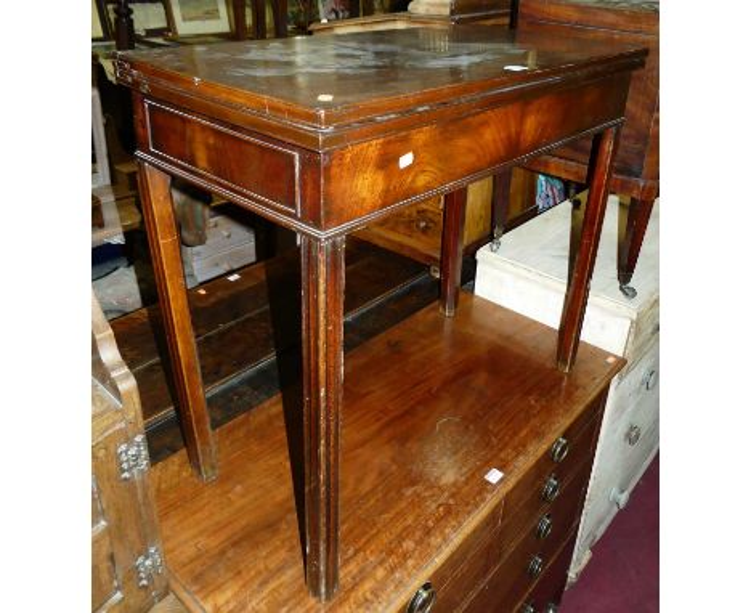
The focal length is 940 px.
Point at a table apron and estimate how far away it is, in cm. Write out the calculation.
Location: (371, 164)
Edges: (145, 159), (621, 121)
Apparent size = √((621 − 145)² + (159 − 121)²) = 478 px
True size ≈ 82.0 cm
Distance = focal length × true size / apparent size = 940 × 82.0 / 478 = 161.3 cm
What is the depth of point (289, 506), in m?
2.10
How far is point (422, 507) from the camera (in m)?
2.10
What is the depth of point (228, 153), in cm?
157.4
